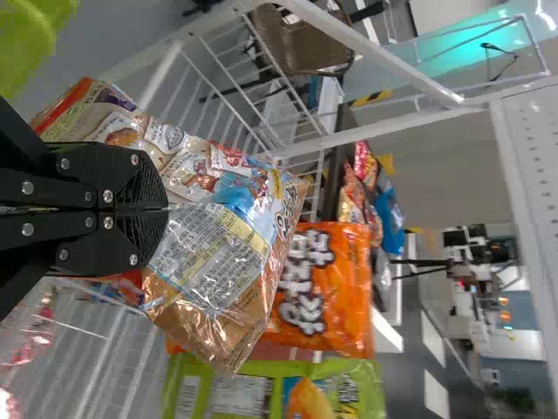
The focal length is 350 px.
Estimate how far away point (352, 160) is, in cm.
146.7
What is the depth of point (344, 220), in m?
1.226
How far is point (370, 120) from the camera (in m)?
2.186
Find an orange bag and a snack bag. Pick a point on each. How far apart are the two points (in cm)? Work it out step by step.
Orange bag: at (320, 313), depth ≈ 36.6 cm
Snack bag: at (337, 388), depth ≈ 33.4 cm
Difference across the image ≈ 6.5 cm
Depth difference = 36.6 − 33.4 = 3.2 cm
Total distance = √(difference across the image² + depth difference²) = √(6.5² + 3.2²) = 7.2 cm
